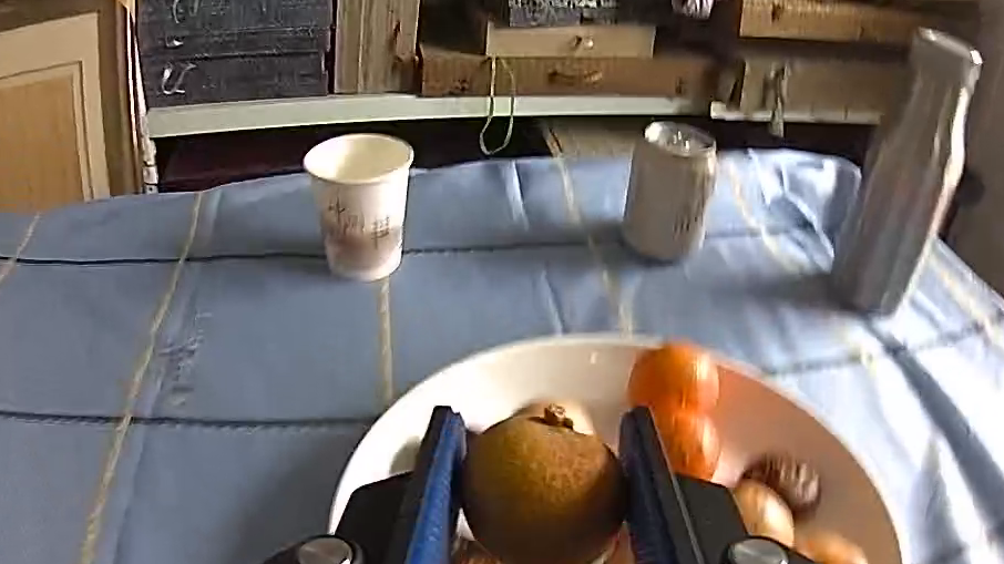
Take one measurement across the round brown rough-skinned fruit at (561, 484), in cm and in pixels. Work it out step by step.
Real size ~ 2.8 cm
Endpoints: (467, 525), (618, 461)
Size in the image = sqrt((618 - 467)**2 + (525 - 461)**2) = 164 px
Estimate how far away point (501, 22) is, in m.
1.26
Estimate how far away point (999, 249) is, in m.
1.46
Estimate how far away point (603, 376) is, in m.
0.38
